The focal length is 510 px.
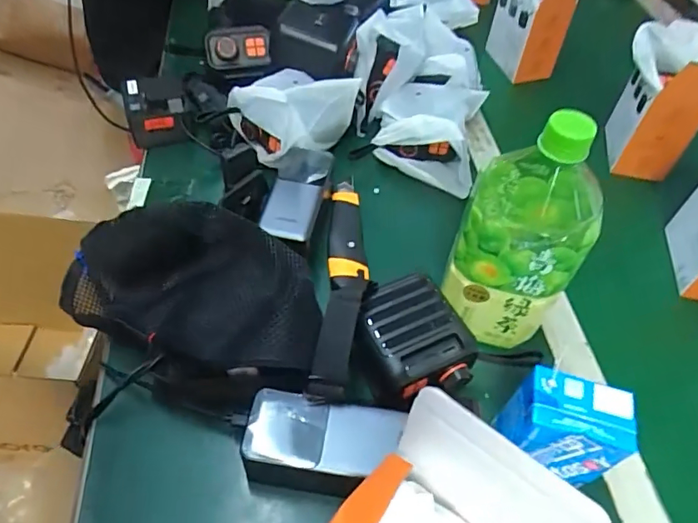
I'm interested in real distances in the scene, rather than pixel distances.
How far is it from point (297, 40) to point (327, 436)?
435 millimetres

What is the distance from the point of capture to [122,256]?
463mm

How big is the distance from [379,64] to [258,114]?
0.602 feet

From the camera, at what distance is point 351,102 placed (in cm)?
56.5

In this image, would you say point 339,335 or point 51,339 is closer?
point 339,335

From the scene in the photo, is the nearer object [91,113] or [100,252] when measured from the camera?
[100,252]

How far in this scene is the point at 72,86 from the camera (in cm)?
156.0

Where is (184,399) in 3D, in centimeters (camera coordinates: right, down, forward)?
(-12.9, 10.8, 39.9)

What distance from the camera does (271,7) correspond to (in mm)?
629

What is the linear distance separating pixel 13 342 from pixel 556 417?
1.274m

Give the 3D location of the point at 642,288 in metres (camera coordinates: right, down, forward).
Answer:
(0.352, 0.032, 0.615)

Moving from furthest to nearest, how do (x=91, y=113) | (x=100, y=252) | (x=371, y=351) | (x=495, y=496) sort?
(x=91, y=113)
(x=100, y=252)
(x=371, y=351)
(x=495, y=496)

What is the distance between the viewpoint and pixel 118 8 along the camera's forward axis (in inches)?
35.01

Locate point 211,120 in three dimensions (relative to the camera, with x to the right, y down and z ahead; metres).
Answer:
(-0.155, -0.159, 0.575)

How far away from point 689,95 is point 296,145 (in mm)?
408

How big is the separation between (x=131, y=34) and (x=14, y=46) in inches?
39.94

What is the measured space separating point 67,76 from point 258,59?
1.266 meters

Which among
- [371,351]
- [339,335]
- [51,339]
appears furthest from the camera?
[51,339]

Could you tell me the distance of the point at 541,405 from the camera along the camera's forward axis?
1.061 ft

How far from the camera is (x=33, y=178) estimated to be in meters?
1.831

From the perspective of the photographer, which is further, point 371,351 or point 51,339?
point 51,339

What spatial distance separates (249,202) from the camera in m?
0.501

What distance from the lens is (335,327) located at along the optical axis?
0.381 metres
